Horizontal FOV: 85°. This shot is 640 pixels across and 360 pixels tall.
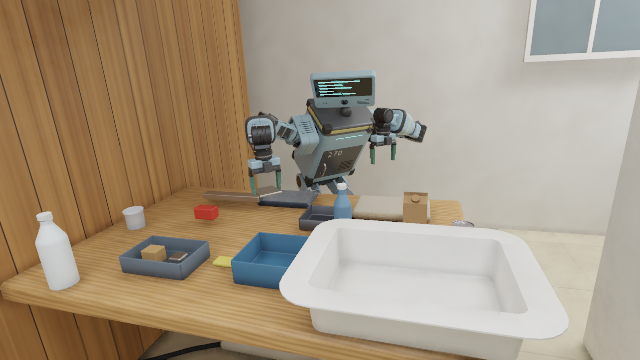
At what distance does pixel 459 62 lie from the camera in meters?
2.620

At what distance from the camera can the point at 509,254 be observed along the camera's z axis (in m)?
0.905

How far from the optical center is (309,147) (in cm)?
182.4

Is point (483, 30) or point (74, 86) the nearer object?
point (74, 86)

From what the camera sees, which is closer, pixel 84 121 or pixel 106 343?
pixel 84 121

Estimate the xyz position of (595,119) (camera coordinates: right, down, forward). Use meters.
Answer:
(1.960, -0.430, 2.494)

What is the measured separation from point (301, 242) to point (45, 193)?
3.069ft

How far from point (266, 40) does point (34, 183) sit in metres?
2.186

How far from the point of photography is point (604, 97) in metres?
2.440

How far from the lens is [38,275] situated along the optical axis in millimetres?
1164

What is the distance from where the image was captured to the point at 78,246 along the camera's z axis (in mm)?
1355

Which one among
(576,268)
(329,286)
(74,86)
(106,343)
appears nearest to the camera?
(329,286)

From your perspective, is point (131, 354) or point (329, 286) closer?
point (329, 286)

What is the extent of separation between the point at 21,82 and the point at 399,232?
1326mm

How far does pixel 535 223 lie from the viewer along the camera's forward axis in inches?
111.00

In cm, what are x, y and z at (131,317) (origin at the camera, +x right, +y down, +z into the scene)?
(-53.3, 38.9, 99.2)

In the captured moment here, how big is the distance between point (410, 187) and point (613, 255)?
1.633 metres

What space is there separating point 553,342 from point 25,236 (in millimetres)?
2291

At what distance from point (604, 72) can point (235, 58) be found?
8.351 ft

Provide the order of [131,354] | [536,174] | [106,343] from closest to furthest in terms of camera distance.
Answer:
[106,343] → [131,354] → [536,174]

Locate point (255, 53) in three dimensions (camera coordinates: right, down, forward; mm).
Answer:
(-557, -1092, 3027)

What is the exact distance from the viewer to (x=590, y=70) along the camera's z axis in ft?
7.926

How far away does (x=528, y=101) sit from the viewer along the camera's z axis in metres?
2.574
